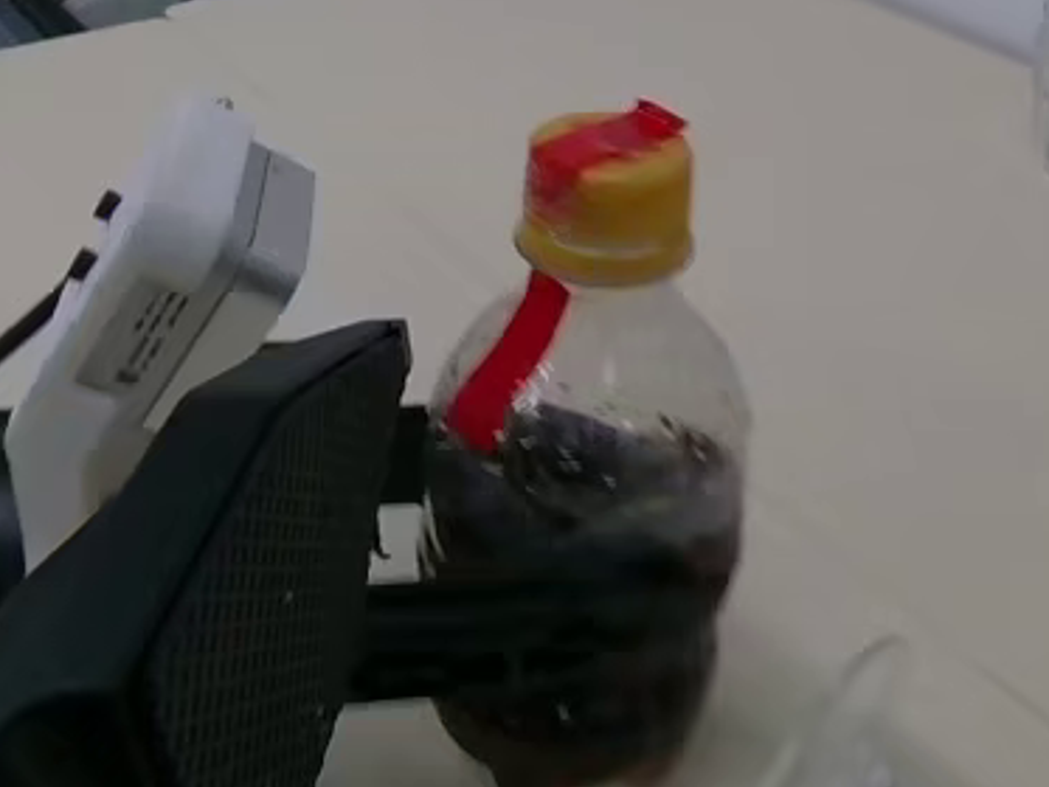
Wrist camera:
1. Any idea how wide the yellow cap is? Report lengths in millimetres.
27
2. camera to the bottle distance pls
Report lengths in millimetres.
196
